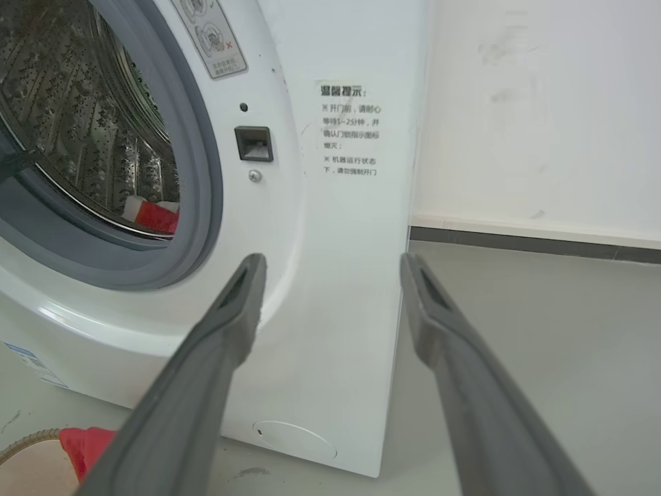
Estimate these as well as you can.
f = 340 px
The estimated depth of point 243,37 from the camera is 175 millimeters.
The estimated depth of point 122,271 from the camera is 338 millimeters.
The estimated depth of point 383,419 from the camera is 350 millimeters.
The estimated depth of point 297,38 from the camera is 153 millimeters.
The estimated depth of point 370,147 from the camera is 176 millimeters.
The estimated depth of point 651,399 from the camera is 540 millimeters.
